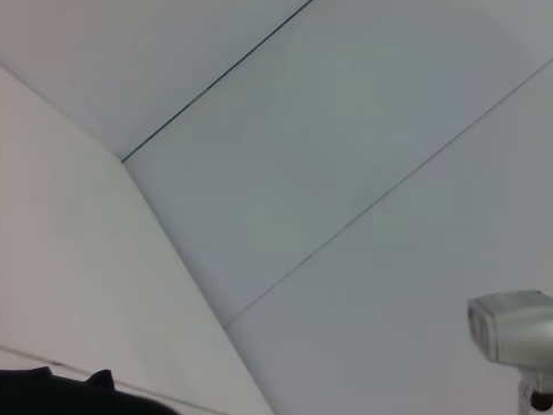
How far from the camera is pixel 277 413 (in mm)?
974

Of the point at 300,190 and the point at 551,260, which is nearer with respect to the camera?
the point at 551,260

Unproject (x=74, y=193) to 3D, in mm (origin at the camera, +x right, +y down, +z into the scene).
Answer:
(-257, -17, 869)

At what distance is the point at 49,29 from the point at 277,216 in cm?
43.6

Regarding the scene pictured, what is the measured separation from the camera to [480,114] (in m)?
1.010

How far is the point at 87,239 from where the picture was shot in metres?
0.798

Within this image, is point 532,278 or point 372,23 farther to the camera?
point 372,23

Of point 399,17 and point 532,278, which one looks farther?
point 399,17

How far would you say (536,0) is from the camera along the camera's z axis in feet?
3.346

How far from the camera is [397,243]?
0.998 metres

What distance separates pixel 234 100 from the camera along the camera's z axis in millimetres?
1188

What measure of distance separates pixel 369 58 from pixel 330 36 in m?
0.082

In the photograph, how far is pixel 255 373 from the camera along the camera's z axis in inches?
39.83

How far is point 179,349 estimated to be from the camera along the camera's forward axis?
0.808 m

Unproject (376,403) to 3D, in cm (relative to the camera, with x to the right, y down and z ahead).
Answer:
(13.2, 26.0, 92.7)

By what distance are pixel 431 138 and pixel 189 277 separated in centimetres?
42.5

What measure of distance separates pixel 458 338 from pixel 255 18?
1.987 ft

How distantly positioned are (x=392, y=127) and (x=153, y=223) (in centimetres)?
41.0

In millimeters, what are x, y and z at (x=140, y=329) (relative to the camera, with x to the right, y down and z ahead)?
(-147, 133, 746)

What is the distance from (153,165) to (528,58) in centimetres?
63.4

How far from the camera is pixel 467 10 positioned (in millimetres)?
1056
